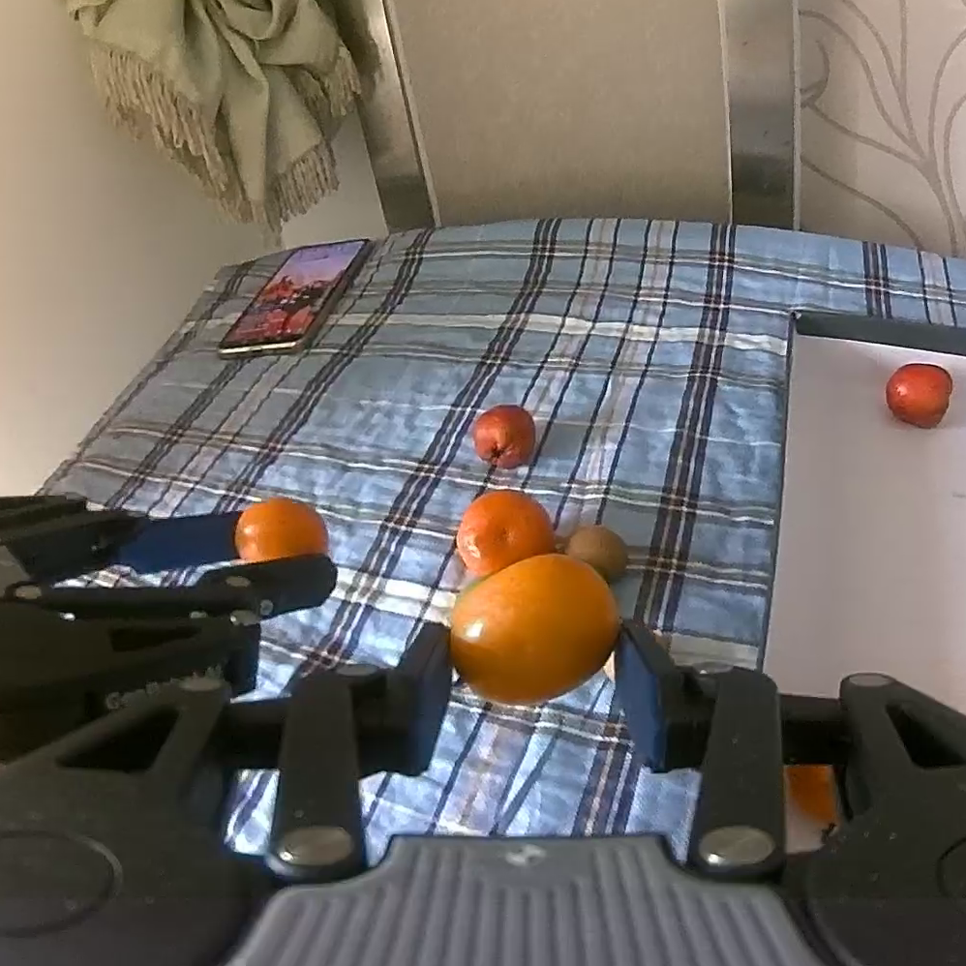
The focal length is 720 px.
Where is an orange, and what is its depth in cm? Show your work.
Location: (503, 526)
Opposite edges: (456, 544), (547, 513)
Size in the image = √((547 - 456)² + (544 - 513)²) = 96 px
Actual size ≈ 3.9 cm
Depth = focal length × actual size / size in the image = 720 × 3.9 / 96 = 29.2 cm
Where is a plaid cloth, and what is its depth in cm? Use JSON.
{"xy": [638, 338], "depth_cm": 42.9}
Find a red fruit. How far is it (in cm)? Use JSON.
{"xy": [917, 390], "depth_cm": 31.6}
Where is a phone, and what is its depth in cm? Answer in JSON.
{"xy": [283, 316], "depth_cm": 51.3}
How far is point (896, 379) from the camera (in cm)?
32.5
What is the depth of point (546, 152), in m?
0.59
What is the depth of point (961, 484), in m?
0.30
